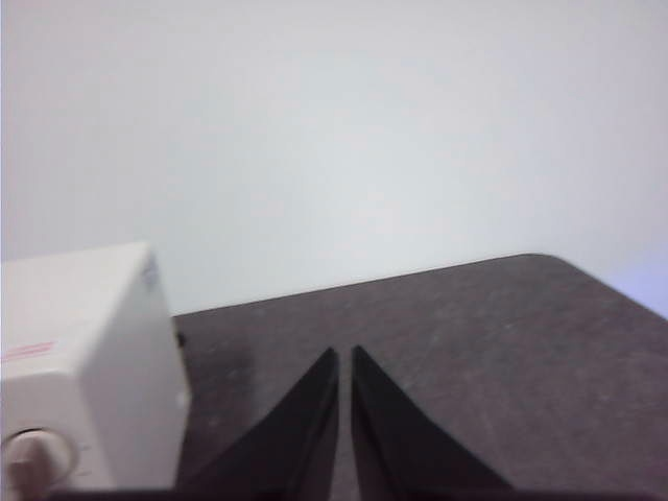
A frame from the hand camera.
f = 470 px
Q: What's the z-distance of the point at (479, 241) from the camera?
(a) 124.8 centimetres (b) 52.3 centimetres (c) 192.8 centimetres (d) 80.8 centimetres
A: (d)
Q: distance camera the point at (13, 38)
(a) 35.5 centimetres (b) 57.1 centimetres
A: (b)
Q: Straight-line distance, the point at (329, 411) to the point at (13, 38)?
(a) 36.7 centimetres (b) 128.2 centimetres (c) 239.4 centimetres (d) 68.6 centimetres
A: (d)
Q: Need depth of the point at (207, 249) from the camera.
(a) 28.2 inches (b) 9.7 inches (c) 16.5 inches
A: (a)
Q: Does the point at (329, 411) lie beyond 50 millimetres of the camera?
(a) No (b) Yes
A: (b)
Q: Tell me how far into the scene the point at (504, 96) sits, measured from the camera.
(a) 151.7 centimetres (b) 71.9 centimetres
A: (b)
